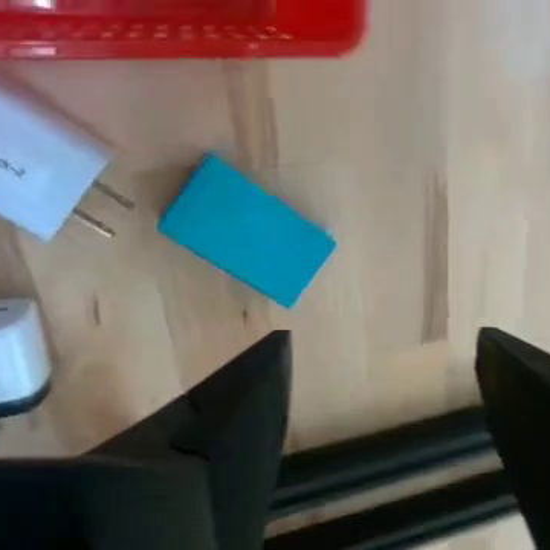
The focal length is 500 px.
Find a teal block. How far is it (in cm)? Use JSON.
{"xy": [248, 229], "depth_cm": 19.6}
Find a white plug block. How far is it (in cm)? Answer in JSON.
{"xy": [5, 153], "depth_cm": 15.5}
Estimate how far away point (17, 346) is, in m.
0.178
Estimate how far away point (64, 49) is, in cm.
12.7
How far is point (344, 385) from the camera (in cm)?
25.6
